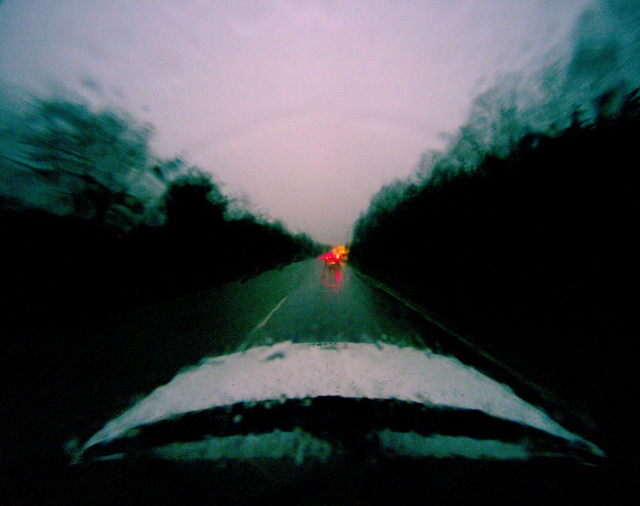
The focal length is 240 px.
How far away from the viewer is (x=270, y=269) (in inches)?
902

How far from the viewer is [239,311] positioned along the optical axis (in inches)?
256

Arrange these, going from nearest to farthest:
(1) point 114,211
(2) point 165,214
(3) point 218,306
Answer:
1. (3) point 218,306
2. (1) point 114,211
3. (2) point 165,214

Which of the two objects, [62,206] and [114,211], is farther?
[114,211]

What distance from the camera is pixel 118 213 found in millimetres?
11936

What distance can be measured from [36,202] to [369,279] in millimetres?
14652

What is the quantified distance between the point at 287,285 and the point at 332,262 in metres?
13.8

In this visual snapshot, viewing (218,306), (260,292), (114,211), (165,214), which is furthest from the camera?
(165,214)

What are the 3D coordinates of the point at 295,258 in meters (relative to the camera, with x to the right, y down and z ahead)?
(-5.43, 1.33, 44.94)

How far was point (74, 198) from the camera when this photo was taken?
9816 mm

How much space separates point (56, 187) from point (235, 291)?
8650mm

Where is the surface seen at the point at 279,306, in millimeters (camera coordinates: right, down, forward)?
(-1328, 1609, 7046)

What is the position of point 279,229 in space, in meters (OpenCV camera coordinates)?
(-10.55, -4.99, 55.73)

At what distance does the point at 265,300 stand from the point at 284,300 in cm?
63

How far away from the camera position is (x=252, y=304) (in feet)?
23.4

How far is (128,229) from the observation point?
1392 centimetres

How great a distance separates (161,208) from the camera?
1638cm

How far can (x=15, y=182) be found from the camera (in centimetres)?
808

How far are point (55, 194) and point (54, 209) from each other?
36.8 inches

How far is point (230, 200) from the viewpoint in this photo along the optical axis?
26.9m

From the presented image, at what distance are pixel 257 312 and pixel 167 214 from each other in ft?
42.4

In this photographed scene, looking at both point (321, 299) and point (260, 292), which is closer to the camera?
point (321, 299)

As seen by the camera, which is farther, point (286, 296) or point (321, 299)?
point (286, 296)
